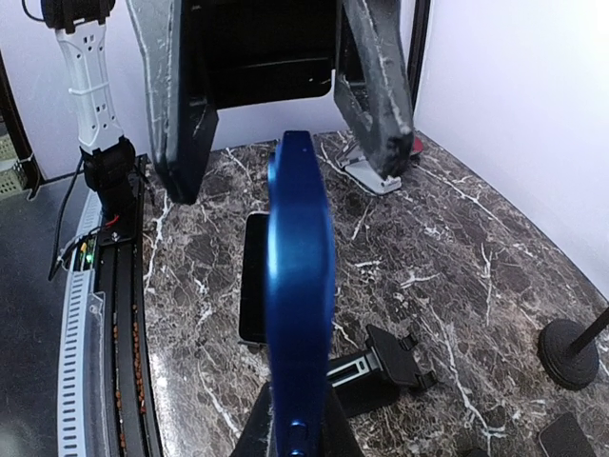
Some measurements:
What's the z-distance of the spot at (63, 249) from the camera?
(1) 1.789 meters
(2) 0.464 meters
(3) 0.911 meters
2
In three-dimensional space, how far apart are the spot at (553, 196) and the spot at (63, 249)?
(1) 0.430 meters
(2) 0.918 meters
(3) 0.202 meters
2
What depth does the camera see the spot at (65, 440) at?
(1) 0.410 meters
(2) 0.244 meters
2
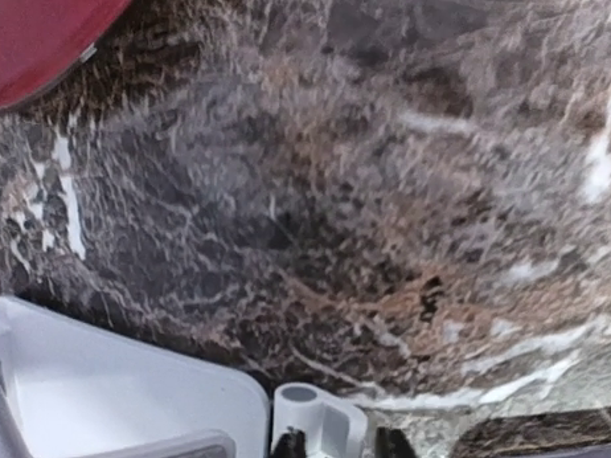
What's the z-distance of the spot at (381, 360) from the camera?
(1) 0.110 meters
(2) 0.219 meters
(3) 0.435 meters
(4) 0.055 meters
1
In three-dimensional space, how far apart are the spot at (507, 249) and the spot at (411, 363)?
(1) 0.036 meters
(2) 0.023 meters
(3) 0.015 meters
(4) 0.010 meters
1
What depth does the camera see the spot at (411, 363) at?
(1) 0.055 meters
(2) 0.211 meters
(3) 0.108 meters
3
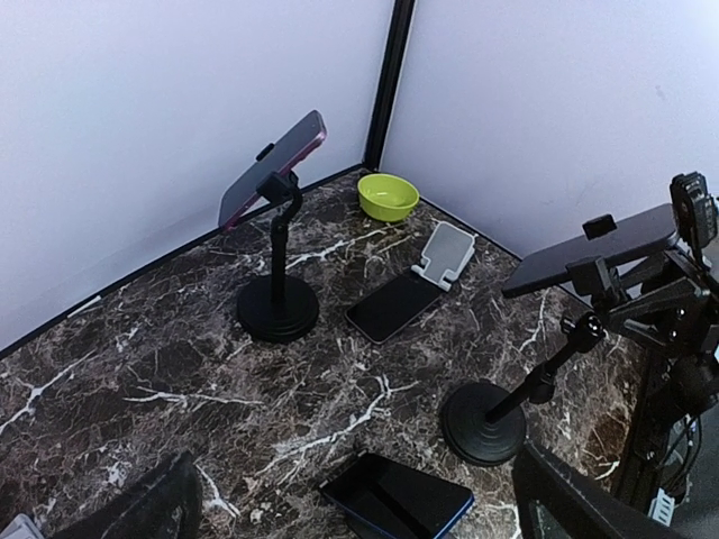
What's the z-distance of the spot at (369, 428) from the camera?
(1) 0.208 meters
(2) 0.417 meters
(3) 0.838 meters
2
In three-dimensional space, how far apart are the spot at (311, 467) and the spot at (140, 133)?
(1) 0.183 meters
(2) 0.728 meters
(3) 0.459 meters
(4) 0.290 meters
3
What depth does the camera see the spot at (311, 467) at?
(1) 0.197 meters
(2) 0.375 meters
2
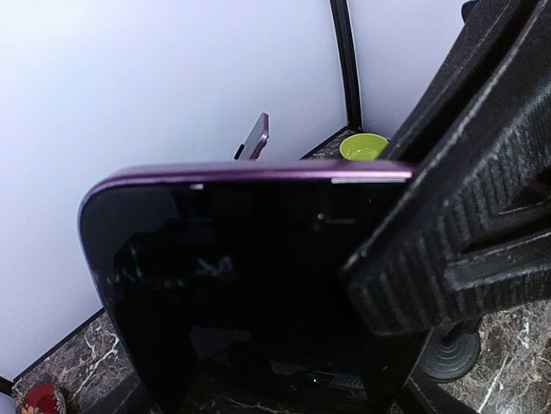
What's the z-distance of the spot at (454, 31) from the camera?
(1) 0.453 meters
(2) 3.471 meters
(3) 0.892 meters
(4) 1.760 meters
1
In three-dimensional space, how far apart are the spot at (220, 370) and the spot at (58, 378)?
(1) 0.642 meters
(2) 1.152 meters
1
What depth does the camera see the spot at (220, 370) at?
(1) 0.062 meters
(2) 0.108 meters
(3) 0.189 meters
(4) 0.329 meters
1
